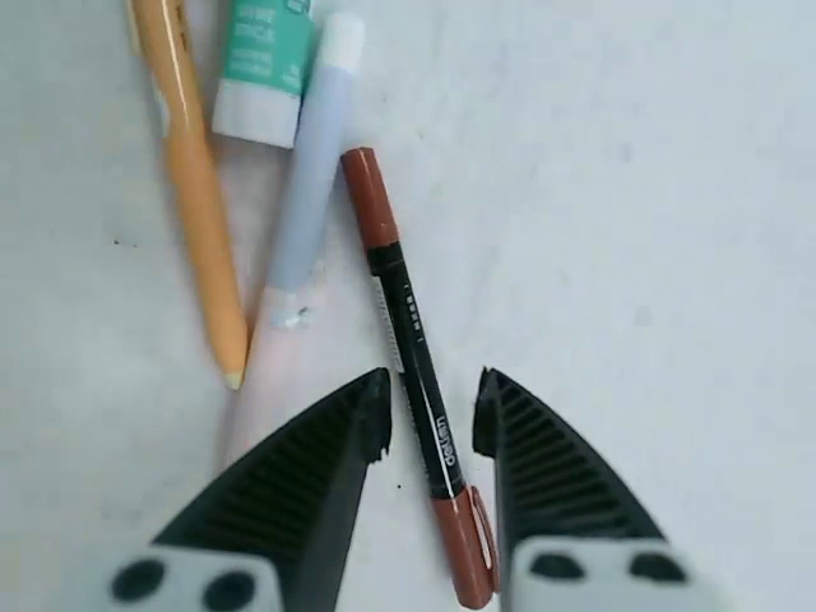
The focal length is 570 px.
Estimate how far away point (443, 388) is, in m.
0.17
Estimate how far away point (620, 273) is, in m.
0.17
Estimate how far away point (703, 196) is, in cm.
17.1
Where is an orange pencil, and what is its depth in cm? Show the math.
Pixel: (160, 24)
Edges: (176, 195), (220, 187)
Apparent size = sqrt((220 - 176)**2 + (195 - 187)**2) = 45 px
Actual size ~ 1.1 cm
Distance = focal length * actual size / apparent size = 570 * 1.1 / 45 = 13.9 cm
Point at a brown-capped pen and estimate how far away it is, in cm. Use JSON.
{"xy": [457, 504], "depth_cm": 17.4}
